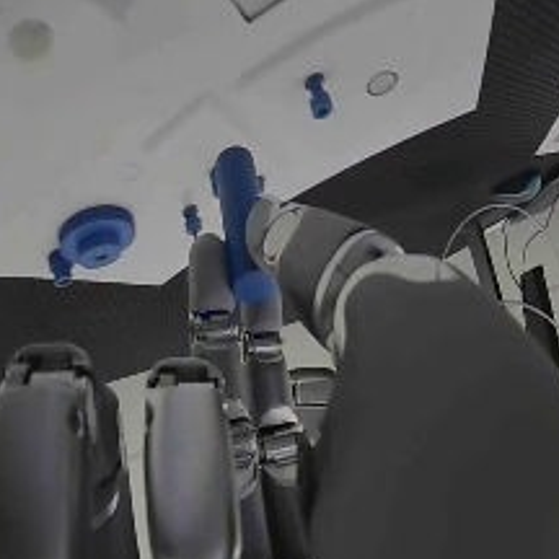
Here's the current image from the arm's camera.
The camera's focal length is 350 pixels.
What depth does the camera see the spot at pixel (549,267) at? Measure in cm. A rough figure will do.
109
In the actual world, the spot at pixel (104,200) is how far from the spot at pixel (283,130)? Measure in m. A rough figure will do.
0.14
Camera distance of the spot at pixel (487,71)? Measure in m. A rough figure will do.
0.25
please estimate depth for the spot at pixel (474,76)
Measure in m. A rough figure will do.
0.24
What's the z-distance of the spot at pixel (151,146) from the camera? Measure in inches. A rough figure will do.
9
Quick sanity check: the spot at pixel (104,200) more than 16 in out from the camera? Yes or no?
No
